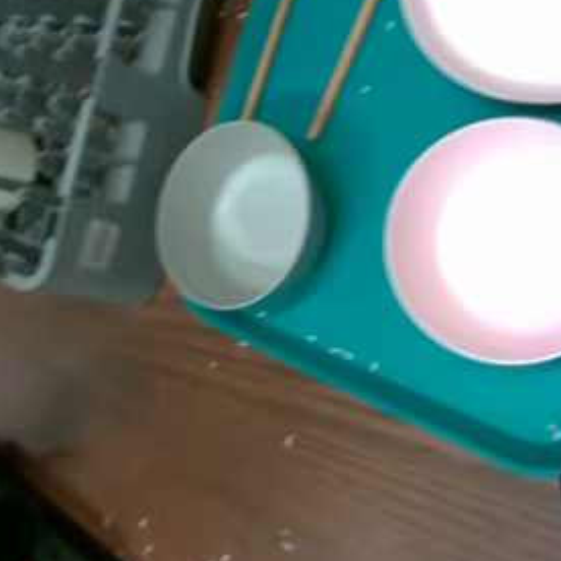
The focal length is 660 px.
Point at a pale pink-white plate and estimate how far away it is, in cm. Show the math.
Location: (517, 218)
Endpoints: (515, 118), (515, 362)
Apparent size = 362 - 118 = 244 px
Actual size ≈ 11.7 cm
Distance = focal length · actual size / apparent size = 660 · 11.7 / 244 = 31.6 cm
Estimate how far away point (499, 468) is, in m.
0.34
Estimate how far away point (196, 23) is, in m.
0.49
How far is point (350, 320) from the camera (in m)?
0.41
